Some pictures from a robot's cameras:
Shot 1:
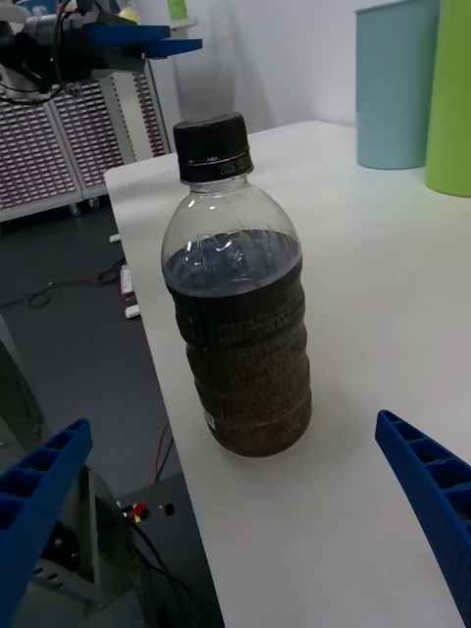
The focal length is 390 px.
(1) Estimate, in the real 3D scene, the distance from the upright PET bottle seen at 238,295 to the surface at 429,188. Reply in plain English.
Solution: They're about 49.9 centimeters apart.
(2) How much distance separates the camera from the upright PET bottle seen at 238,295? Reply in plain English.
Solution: I'd say 16.4 centimeters.
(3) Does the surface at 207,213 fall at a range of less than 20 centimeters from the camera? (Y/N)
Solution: Y
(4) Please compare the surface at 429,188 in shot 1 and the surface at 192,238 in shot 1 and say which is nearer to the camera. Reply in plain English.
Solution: The surface at 192,238 in shot 1 is closer to the camera.
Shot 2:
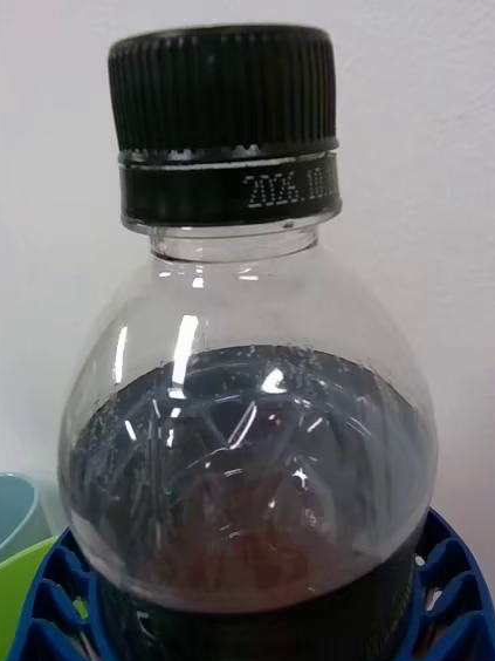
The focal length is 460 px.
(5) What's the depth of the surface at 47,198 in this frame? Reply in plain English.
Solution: Roughly 33.0 centimeters from the viewpoint.
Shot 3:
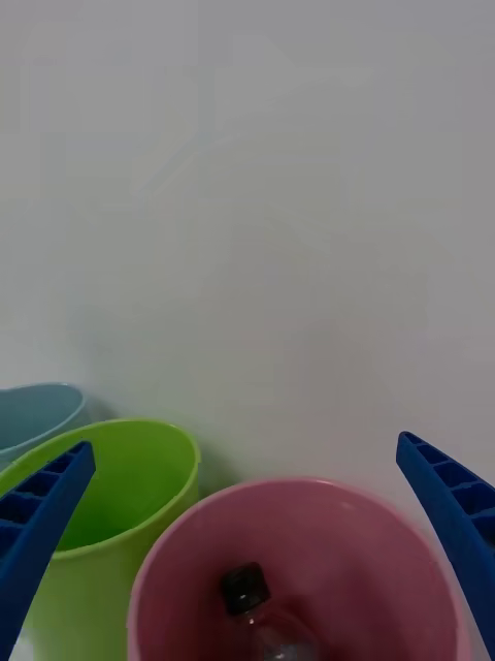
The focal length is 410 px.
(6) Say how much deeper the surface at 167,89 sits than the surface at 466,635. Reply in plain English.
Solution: The surface at 167,89 is 12.1 centimeters farther back.
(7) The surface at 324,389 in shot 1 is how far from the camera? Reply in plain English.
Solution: Around 26.9 centimeters.
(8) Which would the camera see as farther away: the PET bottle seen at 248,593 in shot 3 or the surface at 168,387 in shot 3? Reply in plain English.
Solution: That's the surface at 168,387 in shot 3.
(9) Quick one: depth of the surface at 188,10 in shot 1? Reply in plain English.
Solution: Looks like 176.4 centimeters.
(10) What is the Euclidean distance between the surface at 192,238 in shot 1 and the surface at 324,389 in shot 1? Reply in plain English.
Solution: Looks like 15.6 centimeters.
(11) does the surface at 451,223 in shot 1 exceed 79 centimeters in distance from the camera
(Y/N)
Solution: N
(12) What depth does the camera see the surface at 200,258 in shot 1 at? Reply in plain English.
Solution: Looks like 16.3 centimeters.
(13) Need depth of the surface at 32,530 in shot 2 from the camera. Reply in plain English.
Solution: It's roughly 36.0 centimeters from the lens.
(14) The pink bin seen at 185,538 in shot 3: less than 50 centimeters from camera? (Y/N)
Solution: Y
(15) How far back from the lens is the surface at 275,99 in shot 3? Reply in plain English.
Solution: 25.1 centimeters or so.
